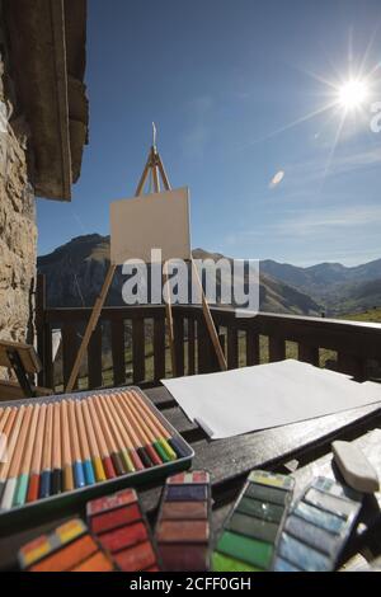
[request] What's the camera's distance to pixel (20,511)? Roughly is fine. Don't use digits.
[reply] Fourteen inches.
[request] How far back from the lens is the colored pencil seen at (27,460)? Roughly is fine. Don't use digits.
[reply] Sixteen inches.
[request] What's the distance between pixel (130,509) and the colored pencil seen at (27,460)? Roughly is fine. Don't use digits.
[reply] Five inches.
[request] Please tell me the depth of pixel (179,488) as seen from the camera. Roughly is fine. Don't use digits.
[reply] Fifteen inches.
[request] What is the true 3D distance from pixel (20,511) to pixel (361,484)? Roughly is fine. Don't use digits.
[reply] Thirteen inches.
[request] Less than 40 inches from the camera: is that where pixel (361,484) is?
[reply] Yes.
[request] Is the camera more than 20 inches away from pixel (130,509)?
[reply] No.
